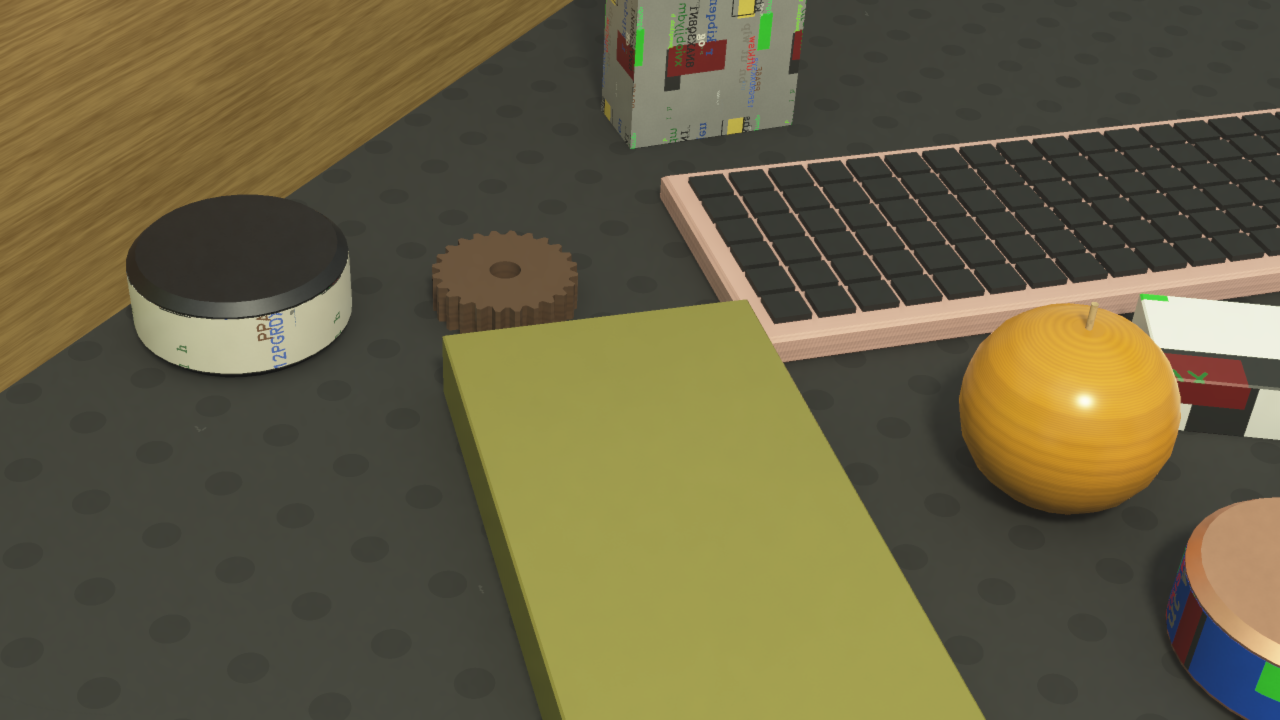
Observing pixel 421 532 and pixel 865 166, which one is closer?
pixel 421 532

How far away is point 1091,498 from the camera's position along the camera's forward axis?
0.58 m

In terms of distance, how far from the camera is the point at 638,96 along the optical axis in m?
0.79

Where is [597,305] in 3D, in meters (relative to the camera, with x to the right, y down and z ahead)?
(-0.018, -0.023, 0.699)

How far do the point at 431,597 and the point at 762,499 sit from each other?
0.12 metres

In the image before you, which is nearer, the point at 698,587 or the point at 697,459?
the point at 698,587

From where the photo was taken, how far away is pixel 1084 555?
0.59 meters

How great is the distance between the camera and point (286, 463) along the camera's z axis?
61.0 centimetres

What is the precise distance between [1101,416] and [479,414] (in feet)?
0.70

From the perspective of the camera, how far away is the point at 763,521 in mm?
557

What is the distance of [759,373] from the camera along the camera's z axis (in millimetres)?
621

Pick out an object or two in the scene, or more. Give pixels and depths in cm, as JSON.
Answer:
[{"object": "gear", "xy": [503, 283], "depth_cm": 68.0}]

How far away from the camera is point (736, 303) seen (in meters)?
0.66

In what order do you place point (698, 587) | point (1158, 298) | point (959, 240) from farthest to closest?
1. point (959, 240)
2. point (1158, 298)
3. point (698, 587)

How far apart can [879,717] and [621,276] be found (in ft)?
0.91

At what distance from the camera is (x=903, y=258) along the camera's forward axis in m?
0.71

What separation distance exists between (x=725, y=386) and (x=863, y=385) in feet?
0.25

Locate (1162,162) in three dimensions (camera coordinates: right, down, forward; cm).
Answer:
(24.3, -9.2, 78.5)
